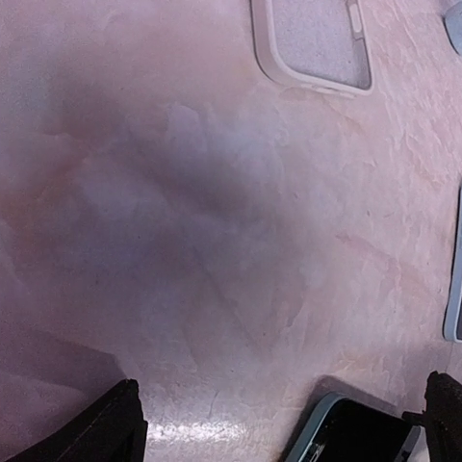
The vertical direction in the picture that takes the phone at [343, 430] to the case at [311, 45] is up.
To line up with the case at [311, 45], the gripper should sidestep right.
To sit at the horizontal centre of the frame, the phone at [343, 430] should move left.
